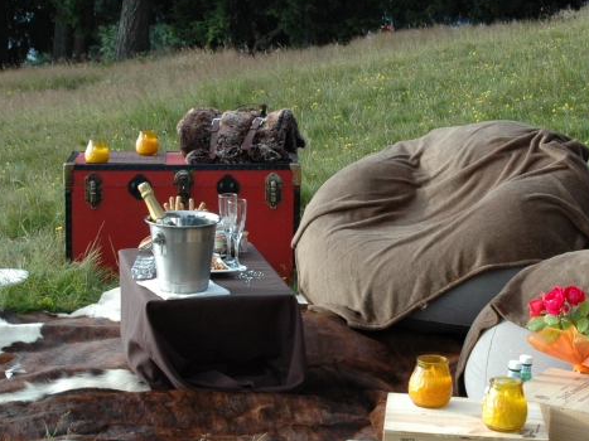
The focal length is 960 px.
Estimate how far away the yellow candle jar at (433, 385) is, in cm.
273.4
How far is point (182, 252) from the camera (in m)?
3.654
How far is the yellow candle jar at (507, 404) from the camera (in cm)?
258.2
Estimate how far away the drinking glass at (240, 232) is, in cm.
433.0
